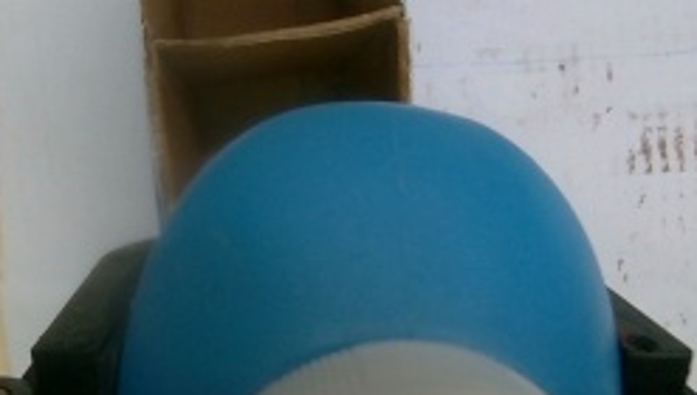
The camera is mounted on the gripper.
camera to the bottle at pixel (365, 255) distance pls
I need it in centimeters.
About 7.2 centimeters.
Does the surface at (419, 275) lie farther from the camera than the surface at (97, 176)? Answer yes or no.
No.
Any idea how far the surface at (38, 57) is from the bottle at pixel (365, 255)? I need it in centimeters.
About 38.9 centimeters.
what depth is the surface at (38, 57) at
I need it in centimeters.
About 38.6 centimeters.
what's the gap in depth from the surface at (323, 235) to the surface at (371, 4)
I need it in centimeters.
About 23.3 centimeters.
Please report the distance between the lens and the surface at (447, 275). I need it in centimeters.
About 7.2 centimeters.
So how far is the surface at (419, 275) from the surface at (678, 320)? I need it in centimeters.
About 43.9 centimeters.
Work out how far the surface at (447, 275) is from the surface at (323, 235). I need it in centimeters.
About 1.5 centimeters.
